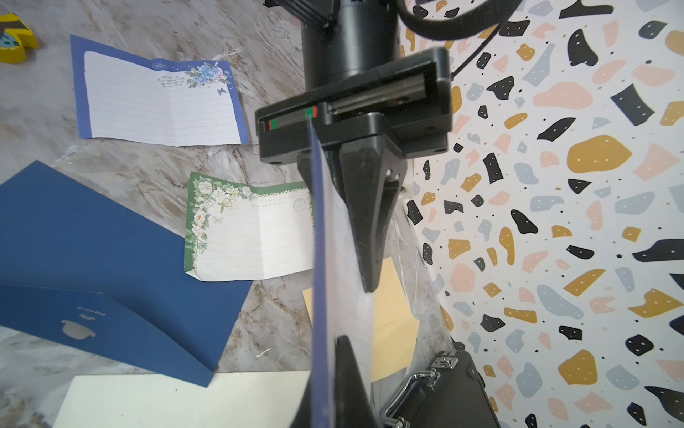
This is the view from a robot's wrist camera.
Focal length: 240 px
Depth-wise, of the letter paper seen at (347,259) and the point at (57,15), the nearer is the letter paper seen at (347,259).
